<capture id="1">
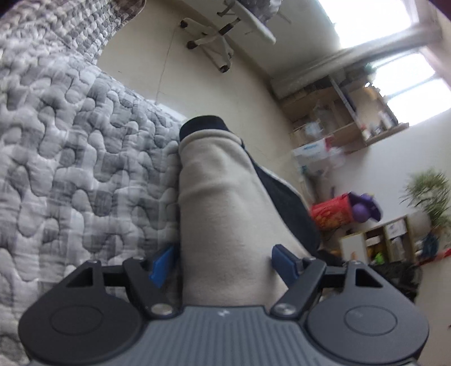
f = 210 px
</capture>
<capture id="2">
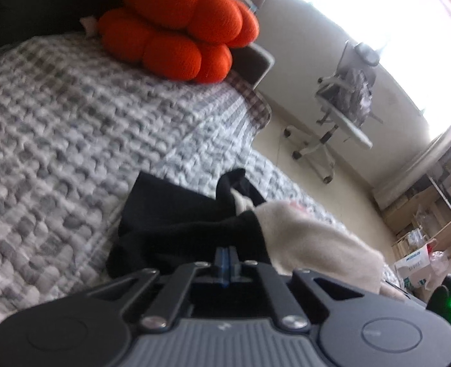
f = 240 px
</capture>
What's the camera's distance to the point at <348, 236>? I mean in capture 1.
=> 136.4 centimetres
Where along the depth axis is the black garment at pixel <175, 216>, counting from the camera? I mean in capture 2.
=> 21.2 centimetres
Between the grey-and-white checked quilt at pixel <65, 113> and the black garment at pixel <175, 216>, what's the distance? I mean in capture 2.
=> 21.0 centimetres
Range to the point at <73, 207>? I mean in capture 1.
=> 10.7 centimetres
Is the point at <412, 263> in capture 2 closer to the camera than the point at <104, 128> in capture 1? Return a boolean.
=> False
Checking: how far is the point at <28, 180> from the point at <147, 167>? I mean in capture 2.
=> 13.7 centimetres
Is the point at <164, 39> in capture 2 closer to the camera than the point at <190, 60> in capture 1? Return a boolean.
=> True
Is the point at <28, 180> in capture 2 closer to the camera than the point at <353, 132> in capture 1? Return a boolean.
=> True
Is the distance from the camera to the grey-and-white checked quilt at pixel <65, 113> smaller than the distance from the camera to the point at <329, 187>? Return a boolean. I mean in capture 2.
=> True
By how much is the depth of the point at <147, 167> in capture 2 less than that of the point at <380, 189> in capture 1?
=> 114.5 centimetres
